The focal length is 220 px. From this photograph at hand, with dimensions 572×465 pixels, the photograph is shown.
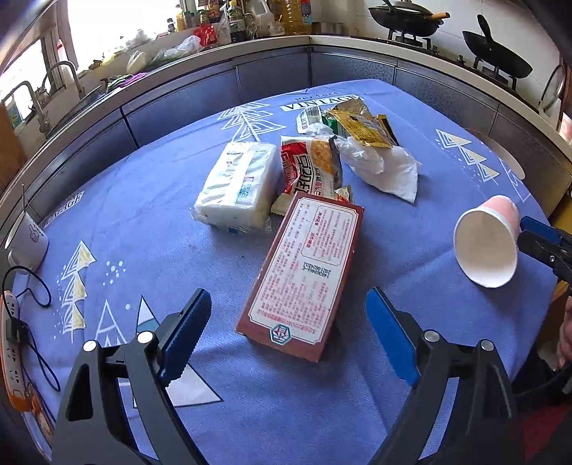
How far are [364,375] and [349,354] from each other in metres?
0.02

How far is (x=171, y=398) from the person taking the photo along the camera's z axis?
0.392 feet

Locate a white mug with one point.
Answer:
(27, 243)

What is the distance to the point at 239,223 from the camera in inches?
7.31

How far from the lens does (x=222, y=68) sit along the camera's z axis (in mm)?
521

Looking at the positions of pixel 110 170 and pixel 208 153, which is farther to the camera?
pixel 110 170

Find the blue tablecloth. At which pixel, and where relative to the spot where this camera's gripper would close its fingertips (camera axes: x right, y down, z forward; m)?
(143, 222), offset (-0.172, -0.050, 0.091)

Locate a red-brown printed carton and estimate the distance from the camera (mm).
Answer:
(307, 272), 145 mm

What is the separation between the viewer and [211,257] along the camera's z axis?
188 mm

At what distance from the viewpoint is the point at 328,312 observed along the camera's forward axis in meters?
0.13

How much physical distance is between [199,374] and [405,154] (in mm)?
290

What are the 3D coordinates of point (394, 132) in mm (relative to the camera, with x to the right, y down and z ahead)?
(164, -158, 285)

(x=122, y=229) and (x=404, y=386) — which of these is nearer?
(x=404, y=386)

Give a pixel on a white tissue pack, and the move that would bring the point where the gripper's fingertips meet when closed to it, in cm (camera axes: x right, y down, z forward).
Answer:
[236,186], offset (-4.5, -7.8, 5.7)

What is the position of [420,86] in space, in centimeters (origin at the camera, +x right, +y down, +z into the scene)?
(43.6, -48.9, 50.2)

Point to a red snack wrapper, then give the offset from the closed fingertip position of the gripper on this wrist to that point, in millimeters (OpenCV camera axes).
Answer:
(311, 168), offset (22, -96, 66)

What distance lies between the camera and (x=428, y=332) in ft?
0.22

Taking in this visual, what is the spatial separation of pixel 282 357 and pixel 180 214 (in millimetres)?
178

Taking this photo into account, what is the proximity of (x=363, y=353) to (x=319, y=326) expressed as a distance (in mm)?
46

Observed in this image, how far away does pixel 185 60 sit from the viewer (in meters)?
0.42

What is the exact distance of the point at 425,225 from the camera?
190mm

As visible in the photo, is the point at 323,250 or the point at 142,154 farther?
the point at 142,154

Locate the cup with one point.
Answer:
[486, 243]
